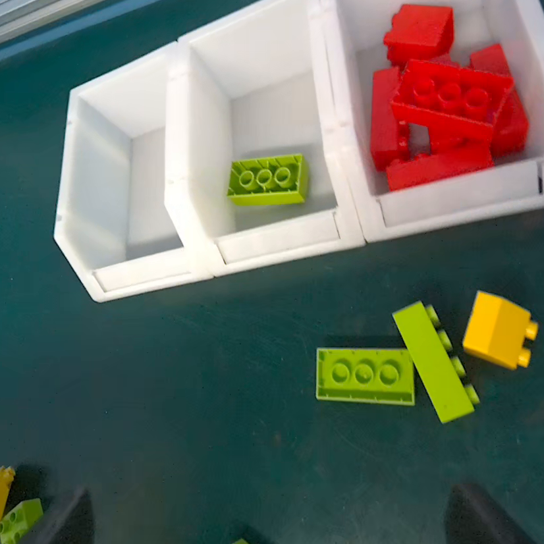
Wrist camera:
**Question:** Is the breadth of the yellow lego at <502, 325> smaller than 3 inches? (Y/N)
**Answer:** Y

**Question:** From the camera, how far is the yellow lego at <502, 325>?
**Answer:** 25.7 centimetres

